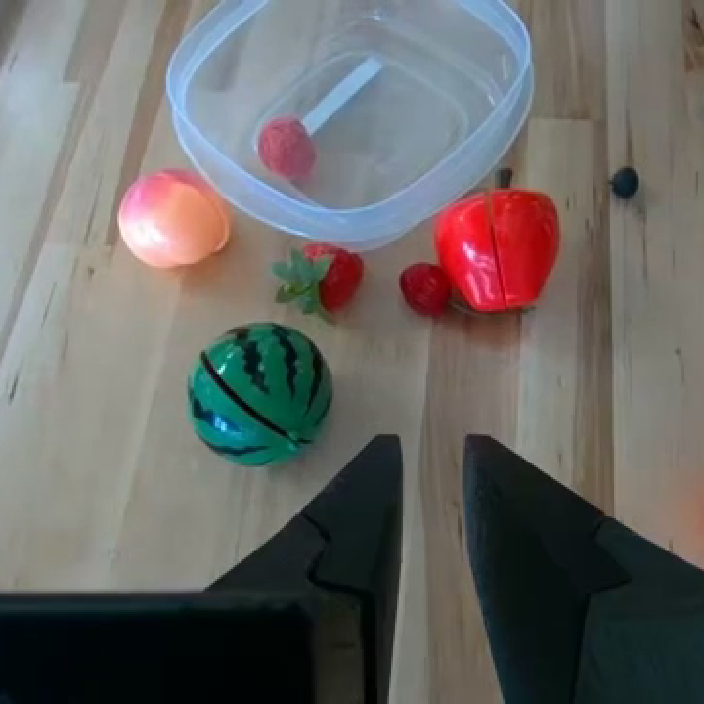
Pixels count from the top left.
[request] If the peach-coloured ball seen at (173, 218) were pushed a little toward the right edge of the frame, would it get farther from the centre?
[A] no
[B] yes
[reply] A
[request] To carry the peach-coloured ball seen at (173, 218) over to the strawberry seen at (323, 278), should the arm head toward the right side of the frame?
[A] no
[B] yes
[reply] B
